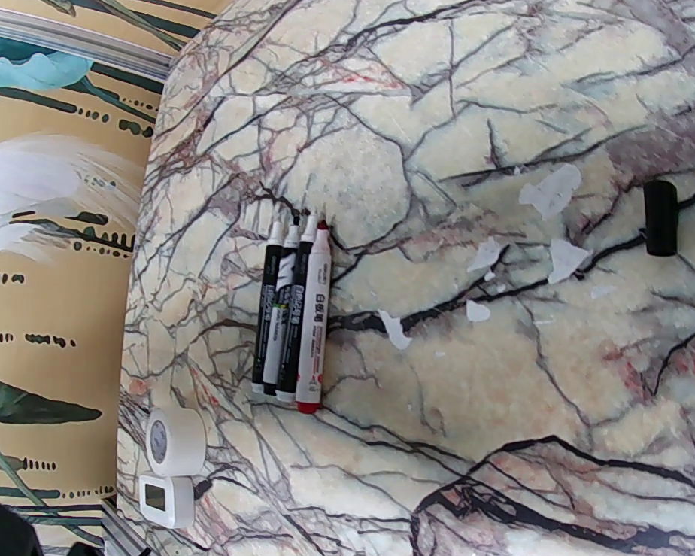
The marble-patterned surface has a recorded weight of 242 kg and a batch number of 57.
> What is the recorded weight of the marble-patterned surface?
Its recorded weight is 242 kg.
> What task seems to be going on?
Gathering or sorting markers
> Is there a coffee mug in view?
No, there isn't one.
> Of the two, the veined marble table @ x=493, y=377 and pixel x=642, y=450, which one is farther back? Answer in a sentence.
Given the veined marble table @ x=493, y=377 and pixel x=642, y=450, the farther one from the lens is the veined marble table @ x=493, y=377.
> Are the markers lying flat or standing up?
The markers are lying flat on the surface.
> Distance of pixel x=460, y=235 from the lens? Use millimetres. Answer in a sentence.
The camera sees pixel x=460, y=235 at a depth of 274 millimetres.
